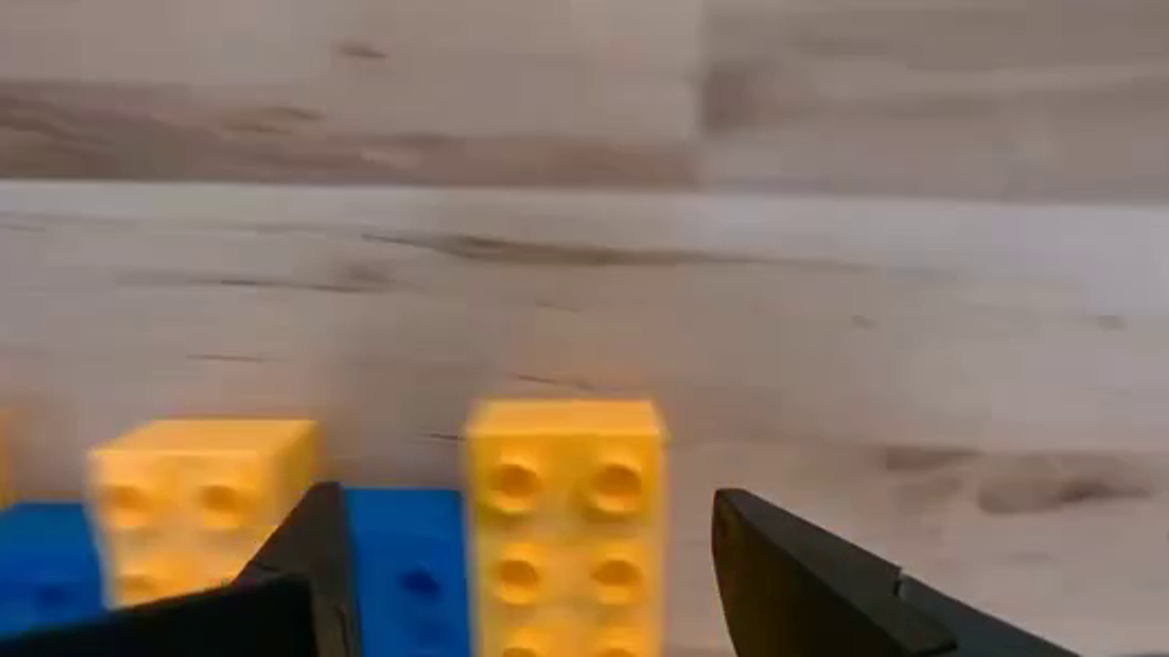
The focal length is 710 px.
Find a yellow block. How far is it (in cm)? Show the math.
Pixel: (568, 526)
Edge pixels: (471, 583), (662, 583)
Span in the image = 662 − 471 = 191 px
True span ≈ 3.1 cm
Depth = focal length × true span / span in the image = 710 × 3.1 / 191 = 11.5 cm
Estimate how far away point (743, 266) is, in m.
0.126
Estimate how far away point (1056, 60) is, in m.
0.116
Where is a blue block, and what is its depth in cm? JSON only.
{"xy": [408, 522], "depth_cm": 12.2}
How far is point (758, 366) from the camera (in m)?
0.130
